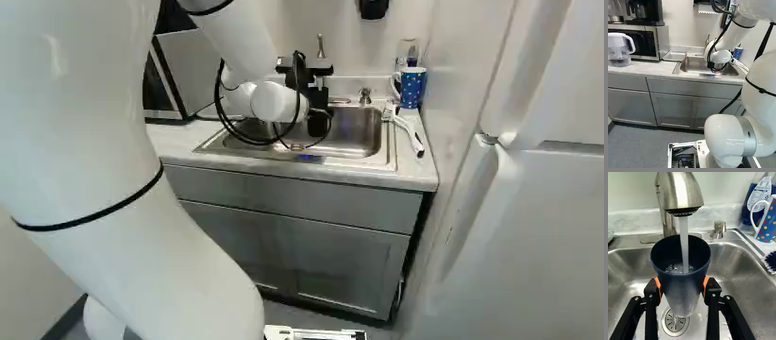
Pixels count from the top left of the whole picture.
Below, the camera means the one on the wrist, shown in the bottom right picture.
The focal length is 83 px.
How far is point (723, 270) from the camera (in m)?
0.37
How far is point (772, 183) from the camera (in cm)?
25.6
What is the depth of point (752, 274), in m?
0.26
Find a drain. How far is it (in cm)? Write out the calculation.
Position in the image: (681, 331)
Edge pixels: (661, 317), (686, 329)
Apparent span = √((686 - 661)² + (329 - 317)²) = 28 px
True span ≈ 10.9 cm
Depth = focal length × true span / apparent span = 83 × 10.9 / 28 = 32.3 cm
